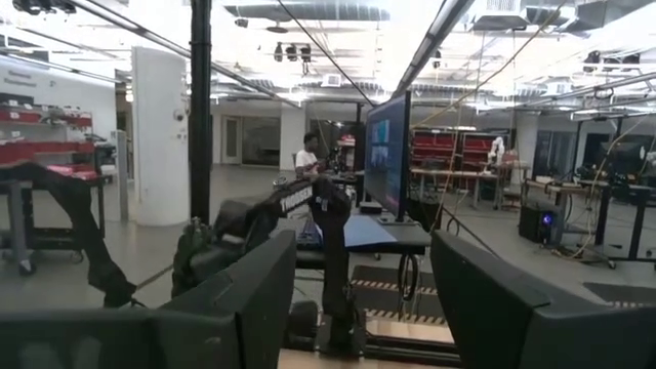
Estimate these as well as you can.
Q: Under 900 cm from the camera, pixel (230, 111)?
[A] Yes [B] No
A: [A] Yes
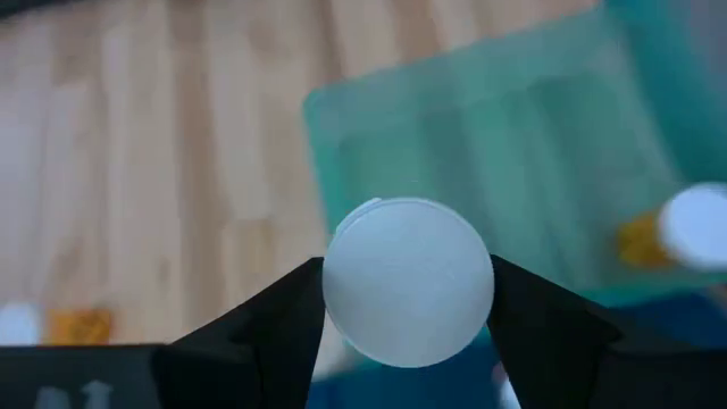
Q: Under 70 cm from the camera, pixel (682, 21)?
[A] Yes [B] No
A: [A] Yes
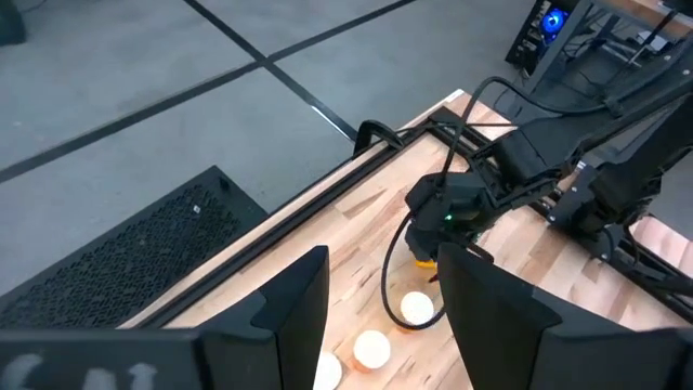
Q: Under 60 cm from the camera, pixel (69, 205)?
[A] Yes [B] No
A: [B] No
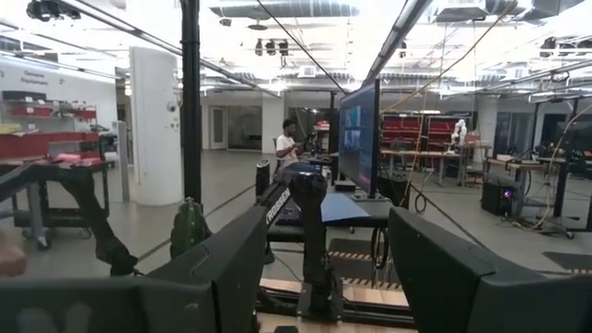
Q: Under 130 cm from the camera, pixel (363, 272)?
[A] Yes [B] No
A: [B] No
